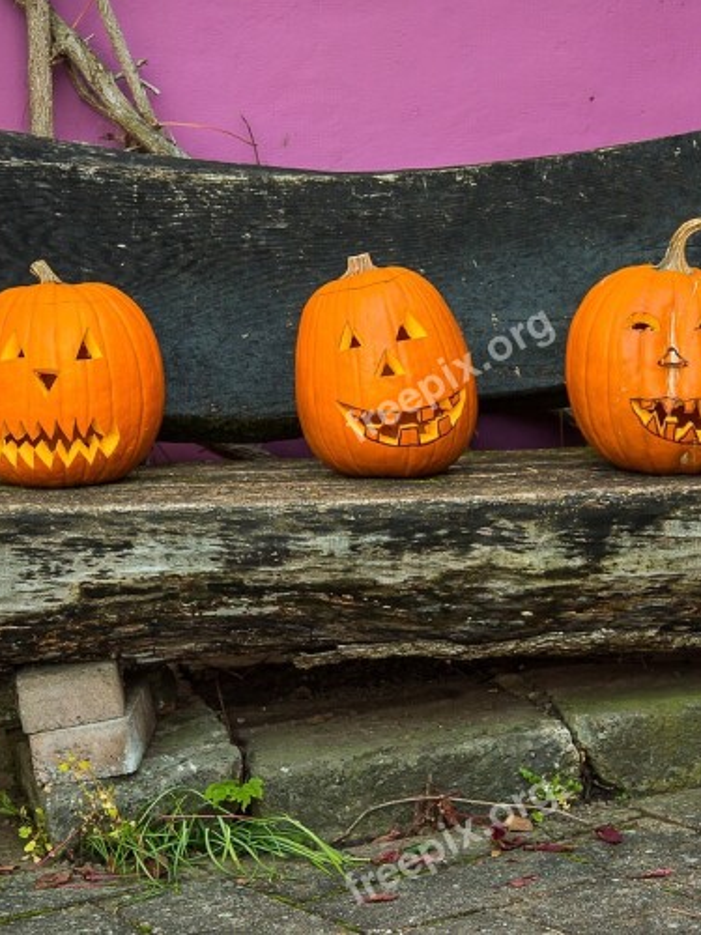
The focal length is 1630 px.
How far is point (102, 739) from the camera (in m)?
3.090
